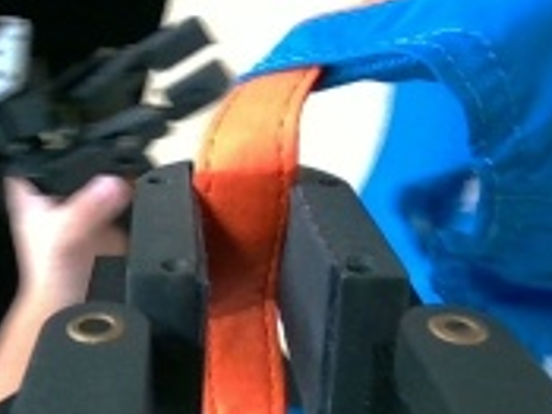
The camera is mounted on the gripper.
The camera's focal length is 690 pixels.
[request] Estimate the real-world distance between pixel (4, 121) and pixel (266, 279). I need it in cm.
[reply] Roughly 29.3cm.
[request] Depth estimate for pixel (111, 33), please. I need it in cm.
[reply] 128.2cm from the camera.
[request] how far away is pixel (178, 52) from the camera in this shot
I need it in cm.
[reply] Maybe 40.1cm.
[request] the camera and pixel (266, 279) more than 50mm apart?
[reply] Yes.
